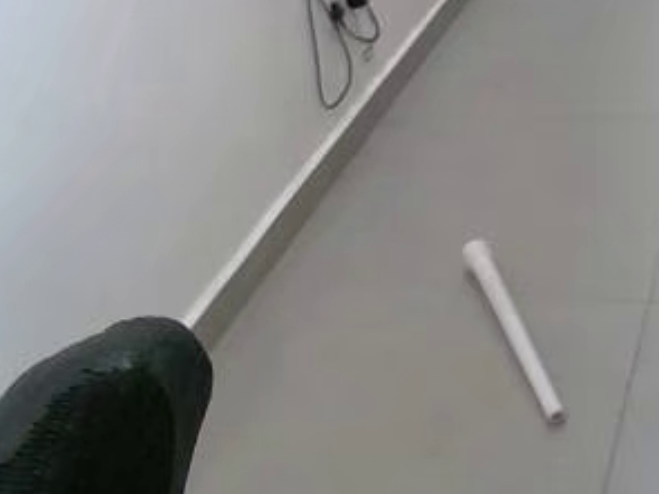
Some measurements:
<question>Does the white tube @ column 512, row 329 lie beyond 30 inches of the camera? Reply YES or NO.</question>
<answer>YES</answer>
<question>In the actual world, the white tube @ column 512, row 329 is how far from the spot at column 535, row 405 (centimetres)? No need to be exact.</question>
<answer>13 centimetres</answer>
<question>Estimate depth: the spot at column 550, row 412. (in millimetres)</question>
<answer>1143 millimetres</answer>
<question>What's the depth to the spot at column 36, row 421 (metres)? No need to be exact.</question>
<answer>0.08 metres</answer>
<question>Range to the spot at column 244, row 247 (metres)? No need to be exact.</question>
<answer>1.49 metres</answer>
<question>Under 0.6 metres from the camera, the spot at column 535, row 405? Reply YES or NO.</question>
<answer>NO</answer>
